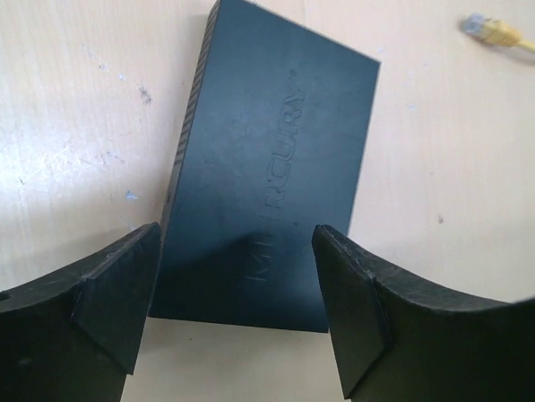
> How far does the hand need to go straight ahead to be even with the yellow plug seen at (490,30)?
The yellow plug seen at (490,30): 16.4 centimeters.
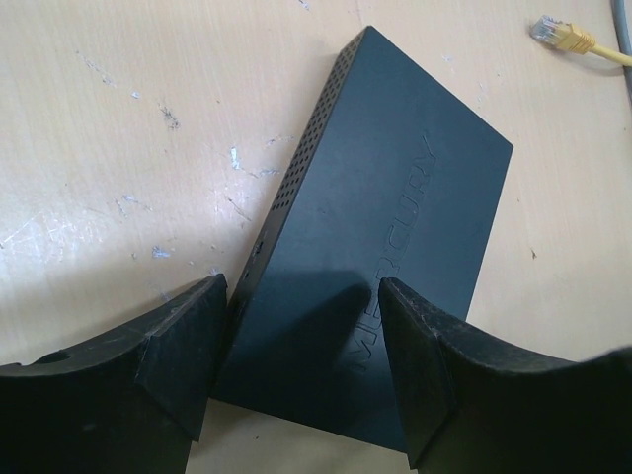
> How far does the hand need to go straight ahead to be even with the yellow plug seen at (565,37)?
The yellow plug seen at (565,37): 17.3 centimeters.
